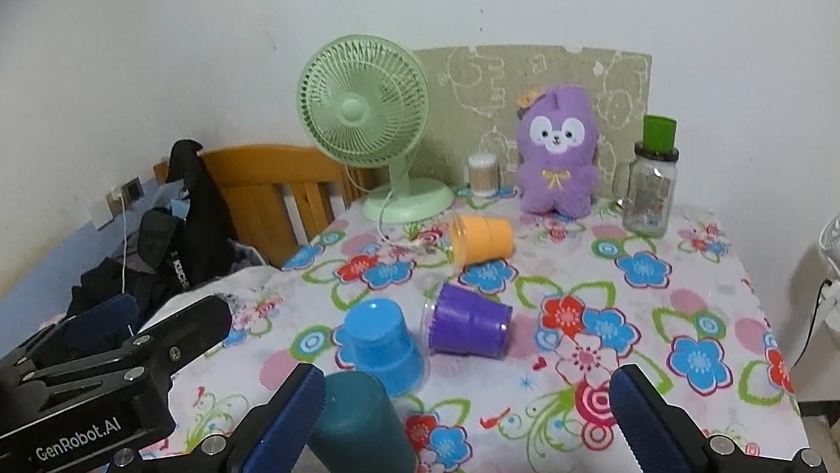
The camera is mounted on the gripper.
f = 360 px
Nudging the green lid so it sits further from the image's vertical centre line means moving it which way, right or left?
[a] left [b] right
[b] right
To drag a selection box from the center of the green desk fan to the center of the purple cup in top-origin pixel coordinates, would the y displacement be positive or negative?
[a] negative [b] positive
[b] positive
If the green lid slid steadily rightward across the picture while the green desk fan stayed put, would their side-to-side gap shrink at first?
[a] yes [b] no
[b] no
